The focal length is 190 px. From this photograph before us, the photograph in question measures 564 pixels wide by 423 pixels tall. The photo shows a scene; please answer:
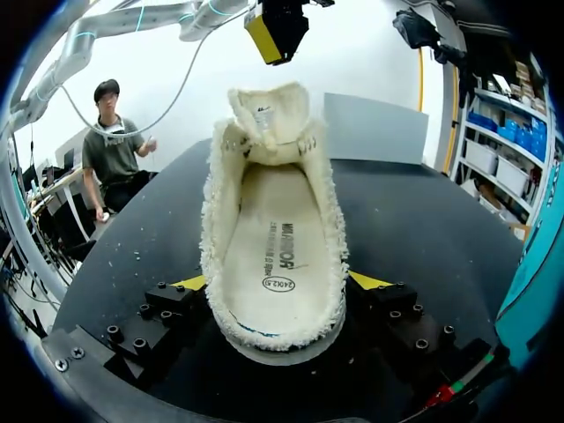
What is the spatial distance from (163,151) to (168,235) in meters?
1.620

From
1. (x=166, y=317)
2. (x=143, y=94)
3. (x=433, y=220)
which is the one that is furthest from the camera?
(x=143, y=94)

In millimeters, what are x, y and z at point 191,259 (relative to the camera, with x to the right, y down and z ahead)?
(-78, 43, 142)

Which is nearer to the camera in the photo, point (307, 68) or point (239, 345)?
point (239, 345)

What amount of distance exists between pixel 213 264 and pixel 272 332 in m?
0.043

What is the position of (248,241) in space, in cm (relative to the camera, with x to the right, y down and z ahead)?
(-2.3, 2.1, 11.8)

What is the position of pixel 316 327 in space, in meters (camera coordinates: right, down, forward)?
(0.014, 0.051, 0.068)

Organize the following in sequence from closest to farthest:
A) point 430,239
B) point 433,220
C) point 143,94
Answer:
1. point 430,239
2. point 433,220
3. point 143,94

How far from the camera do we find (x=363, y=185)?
266 millimetres

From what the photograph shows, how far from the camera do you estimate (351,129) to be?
0.344 meters

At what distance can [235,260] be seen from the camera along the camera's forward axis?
0.105 m

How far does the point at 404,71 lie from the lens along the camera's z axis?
109.8cm

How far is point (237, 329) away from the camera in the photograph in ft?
0.218

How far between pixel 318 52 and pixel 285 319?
165.3cm

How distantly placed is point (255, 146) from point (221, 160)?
0.170 feet

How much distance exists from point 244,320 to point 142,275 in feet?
0.377

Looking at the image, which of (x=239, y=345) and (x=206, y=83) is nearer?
(x=239, y=345)

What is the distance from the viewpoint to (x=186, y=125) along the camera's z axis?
128.4 centimetres

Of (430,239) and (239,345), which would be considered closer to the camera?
(239,345)

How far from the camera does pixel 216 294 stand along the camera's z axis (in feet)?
0.246

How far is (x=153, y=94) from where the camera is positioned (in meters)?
1.058

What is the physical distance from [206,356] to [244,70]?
1563mm

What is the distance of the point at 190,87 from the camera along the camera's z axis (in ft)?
3.657
